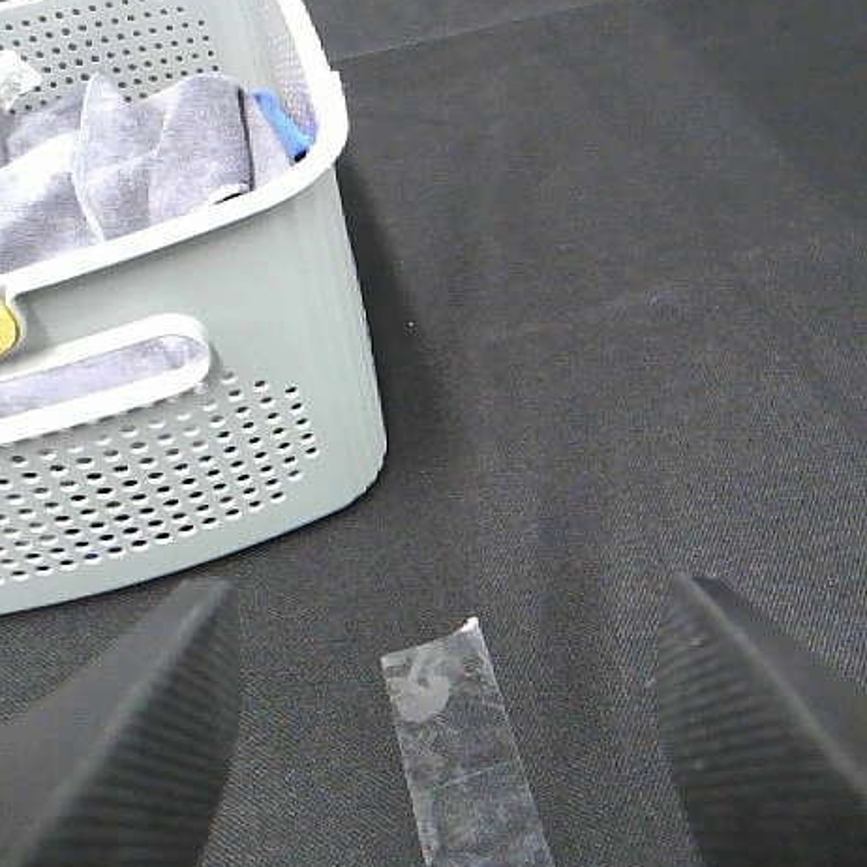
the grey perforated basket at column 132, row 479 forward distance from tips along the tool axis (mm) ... 237
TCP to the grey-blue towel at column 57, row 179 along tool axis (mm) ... 387
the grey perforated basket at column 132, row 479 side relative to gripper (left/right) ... left
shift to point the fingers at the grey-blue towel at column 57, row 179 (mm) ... left: 193, then up: 9
